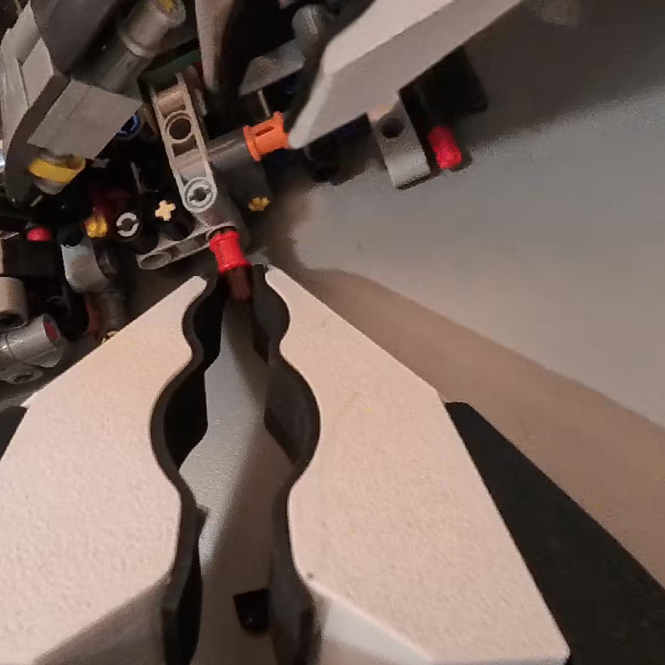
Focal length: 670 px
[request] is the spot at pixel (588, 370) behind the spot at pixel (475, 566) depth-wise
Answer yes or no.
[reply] Yes.
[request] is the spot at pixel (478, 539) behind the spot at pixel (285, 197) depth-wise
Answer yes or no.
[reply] No.
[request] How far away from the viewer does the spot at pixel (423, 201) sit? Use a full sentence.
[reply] The camera depth at the spot at pixel (423, 201) is 15.2 cm.
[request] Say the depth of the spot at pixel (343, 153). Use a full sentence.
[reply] The spot at pixel (343, 153) lies at roughly 15.8 cm from the camera.
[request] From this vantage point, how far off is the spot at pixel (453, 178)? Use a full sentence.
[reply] The spot at pixel (453, 178) is at a depth of 15.2 cm.
